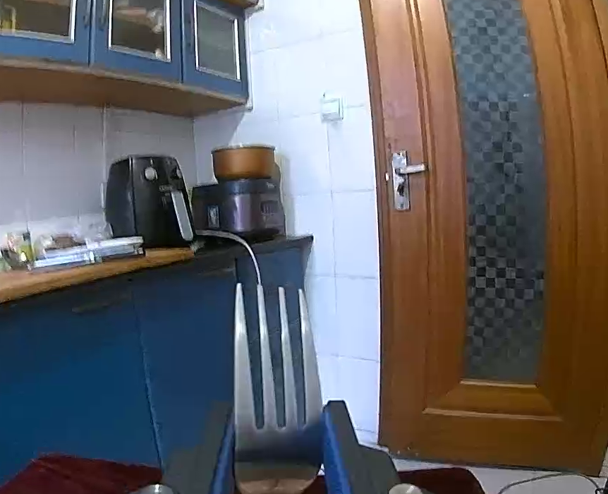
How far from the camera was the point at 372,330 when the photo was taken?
4.925 feet

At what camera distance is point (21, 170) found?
110.5 centimetres

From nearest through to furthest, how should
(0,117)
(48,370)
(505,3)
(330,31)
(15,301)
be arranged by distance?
(15,301)
(48,370)
(0,117)
(505,3)
(330,31)

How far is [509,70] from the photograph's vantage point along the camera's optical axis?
114.8 cm

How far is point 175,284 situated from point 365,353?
785mm

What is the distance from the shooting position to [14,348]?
0.644 metres

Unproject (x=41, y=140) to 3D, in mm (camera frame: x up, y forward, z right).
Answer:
(364, 1166, -816)

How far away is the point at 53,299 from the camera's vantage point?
724 mm

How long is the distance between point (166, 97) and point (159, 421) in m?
1.054

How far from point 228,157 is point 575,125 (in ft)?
3.696

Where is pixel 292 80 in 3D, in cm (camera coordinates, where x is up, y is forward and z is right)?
(62.9, 154.4, -3.6)

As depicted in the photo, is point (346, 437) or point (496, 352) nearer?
point (346, 437)

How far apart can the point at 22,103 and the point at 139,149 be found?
507 mm

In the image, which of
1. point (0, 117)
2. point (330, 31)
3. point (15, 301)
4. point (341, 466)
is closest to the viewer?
point (341, 466)

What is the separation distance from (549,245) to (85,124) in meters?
1.537

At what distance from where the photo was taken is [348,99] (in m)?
1.450

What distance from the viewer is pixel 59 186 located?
1227 millimetres

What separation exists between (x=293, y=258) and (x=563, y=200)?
92.7 cm

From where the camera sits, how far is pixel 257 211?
1.429 metres

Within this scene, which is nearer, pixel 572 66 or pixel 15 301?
pixel 15 301

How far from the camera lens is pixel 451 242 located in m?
1.268

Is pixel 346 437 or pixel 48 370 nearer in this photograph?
pixel 346 437

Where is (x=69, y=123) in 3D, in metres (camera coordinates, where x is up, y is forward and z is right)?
(0.435, 1.254, -0.766)
